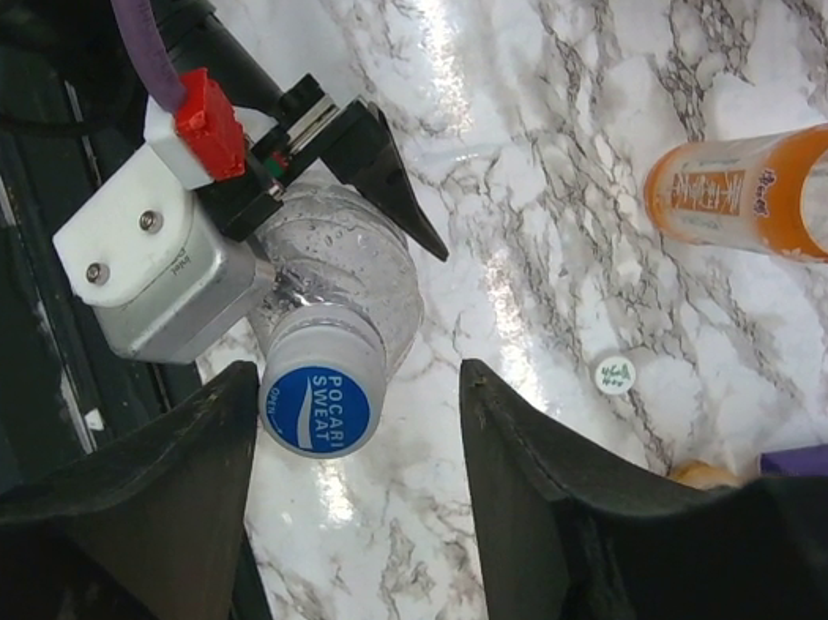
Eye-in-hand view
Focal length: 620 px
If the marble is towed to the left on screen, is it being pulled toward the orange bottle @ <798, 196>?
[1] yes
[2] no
2
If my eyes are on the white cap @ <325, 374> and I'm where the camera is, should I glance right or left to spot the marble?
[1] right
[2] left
1
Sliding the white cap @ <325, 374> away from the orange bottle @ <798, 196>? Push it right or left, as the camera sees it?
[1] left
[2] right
1
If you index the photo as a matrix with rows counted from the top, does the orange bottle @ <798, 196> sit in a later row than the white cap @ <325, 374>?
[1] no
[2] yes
1
